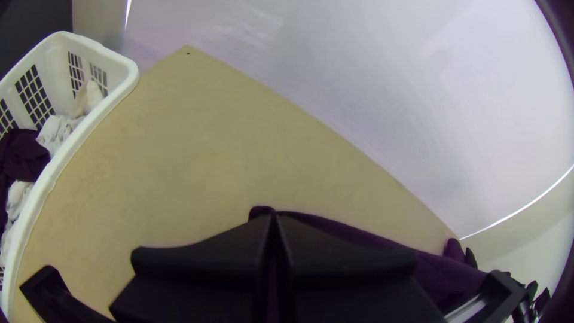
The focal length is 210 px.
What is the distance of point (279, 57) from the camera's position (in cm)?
44.6

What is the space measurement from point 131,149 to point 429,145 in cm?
68.7

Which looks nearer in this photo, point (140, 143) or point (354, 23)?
point (140, 143)

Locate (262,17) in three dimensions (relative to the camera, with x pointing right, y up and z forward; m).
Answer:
(-0.023, 0.331, 0.377)

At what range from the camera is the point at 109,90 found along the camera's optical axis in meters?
0.30

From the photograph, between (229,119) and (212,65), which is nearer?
(229,119)

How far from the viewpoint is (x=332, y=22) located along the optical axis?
13.50 inches

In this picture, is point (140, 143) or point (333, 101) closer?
point (140, 143)

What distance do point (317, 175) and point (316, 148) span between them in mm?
58

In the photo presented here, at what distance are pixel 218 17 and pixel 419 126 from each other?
58.6 centimetres

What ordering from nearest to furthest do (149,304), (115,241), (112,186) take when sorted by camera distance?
(149,304), (115,241), (112,186)

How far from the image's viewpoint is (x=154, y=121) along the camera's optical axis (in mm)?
251

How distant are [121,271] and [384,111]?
59.5 centimetres

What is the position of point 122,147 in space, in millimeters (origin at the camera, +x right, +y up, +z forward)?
(-193, 23, 215)

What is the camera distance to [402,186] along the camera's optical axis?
466 mm

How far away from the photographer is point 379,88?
16.50 inches

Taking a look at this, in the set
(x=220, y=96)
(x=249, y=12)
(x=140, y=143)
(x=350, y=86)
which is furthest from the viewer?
(x=350, y=86)

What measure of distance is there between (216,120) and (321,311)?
11.76 inches

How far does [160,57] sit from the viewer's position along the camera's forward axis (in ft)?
1.71

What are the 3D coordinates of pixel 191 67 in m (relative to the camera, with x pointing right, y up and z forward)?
(-0.149, 0.180, 0.327)

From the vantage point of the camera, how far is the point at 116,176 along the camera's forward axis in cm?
19.6

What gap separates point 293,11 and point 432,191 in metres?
0.73

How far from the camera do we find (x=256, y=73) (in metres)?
0.49
